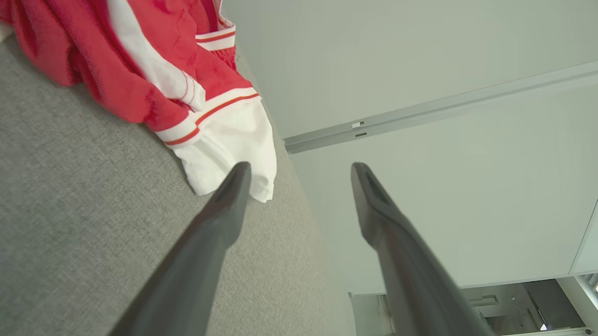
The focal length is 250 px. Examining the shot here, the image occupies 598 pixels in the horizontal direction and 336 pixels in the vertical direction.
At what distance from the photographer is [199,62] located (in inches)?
7.77

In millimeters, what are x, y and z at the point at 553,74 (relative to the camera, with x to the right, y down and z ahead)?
(607, -222, 569)

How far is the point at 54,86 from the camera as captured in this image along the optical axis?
0.11 m

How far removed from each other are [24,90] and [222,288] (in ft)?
0.56

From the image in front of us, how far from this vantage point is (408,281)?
2.69 inches

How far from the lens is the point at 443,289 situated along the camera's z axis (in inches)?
2.51

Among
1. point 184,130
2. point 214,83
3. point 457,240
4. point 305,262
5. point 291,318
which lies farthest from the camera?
point 457,240

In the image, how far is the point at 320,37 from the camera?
0.59m

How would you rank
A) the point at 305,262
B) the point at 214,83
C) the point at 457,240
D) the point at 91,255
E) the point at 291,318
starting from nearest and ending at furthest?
the point at 91,255 < the point at 214,83 < the point at 291,318 < the point at 305,262 < the point at 457,240

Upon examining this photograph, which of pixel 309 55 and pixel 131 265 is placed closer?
pixel 131 265

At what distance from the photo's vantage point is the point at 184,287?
62 millimetres

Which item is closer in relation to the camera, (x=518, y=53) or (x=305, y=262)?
(x=305, y=262)

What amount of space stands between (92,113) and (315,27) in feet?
1.85

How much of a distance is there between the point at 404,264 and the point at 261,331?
211 millimetres

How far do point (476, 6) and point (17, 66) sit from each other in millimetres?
716

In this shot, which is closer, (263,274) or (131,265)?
(131,265)

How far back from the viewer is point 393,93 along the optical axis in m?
0.65

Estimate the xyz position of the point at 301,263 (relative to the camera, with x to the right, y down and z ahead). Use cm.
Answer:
(0.4, 13.8, 36.7)

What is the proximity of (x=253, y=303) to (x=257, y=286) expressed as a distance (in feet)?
0.05

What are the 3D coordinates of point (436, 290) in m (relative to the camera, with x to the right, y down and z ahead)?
(0.034, 0.031, 0.064)

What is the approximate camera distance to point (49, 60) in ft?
0.32

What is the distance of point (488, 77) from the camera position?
1.947 ft

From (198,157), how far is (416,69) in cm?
60.5
